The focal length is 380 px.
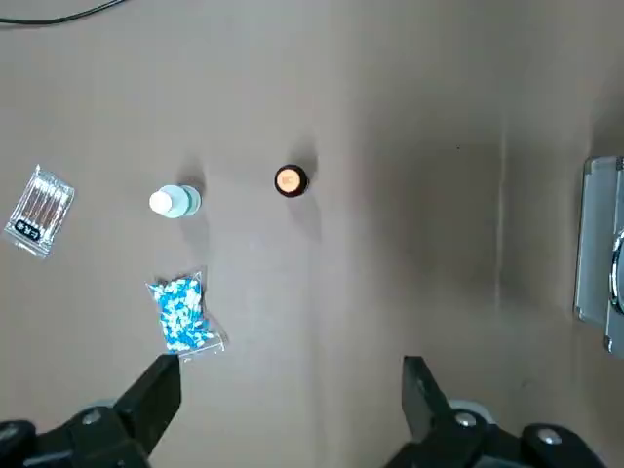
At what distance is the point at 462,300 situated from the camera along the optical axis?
1.955 ft

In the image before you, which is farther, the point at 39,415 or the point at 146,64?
the point at 39,415

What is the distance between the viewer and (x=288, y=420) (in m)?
0.63

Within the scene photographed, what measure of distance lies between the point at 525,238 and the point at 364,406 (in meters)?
0.37

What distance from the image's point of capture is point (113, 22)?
557 millimetres

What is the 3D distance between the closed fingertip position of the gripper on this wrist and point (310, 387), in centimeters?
50.2

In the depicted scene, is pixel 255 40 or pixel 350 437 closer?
pixel 255 40

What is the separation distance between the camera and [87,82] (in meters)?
0.57

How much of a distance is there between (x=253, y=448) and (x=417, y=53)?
26.90 inches

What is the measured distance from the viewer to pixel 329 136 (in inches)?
22.44

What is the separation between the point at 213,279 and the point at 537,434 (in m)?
0.55

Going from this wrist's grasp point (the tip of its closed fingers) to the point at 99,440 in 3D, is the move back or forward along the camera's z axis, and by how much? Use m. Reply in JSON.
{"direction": "back", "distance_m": 0.070}

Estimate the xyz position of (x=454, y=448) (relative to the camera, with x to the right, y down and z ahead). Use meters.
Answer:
(0.032, 0.047, 0.084)

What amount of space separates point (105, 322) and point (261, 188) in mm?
338

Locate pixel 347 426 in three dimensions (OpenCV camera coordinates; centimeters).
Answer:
(5.6, 31.1, 62.6)

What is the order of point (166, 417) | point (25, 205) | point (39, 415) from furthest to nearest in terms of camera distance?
1. point (39, 415)
2. point (25, 205)
3. point (166, 417)

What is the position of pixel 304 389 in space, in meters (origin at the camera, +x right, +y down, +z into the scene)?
(-0.015, 0.247, 0.620)

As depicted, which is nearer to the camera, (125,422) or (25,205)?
(125,422)

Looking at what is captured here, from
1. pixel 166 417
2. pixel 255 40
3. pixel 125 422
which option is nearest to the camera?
pixel 125 422

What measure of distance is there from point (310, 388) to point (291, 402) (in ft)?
0.13

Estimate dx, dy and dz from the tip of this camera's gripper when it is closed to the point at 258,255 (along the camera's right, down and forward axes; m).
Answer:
(-0.078, -0.025, 0.439)

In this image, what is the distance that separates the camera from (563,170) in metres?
0.57

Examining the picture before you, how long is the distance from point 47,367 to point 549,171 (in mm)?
864

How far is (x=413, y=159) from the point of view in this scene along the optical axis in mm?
571

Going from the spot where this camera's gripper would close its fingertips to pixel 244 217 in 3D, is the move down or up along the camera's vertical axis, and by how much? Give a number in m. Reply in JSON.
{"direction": "up", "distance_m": 0.084}

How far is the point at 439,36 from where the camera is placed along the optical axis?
0.55m

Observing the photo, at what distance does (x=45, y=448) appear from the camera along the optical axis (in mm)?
93
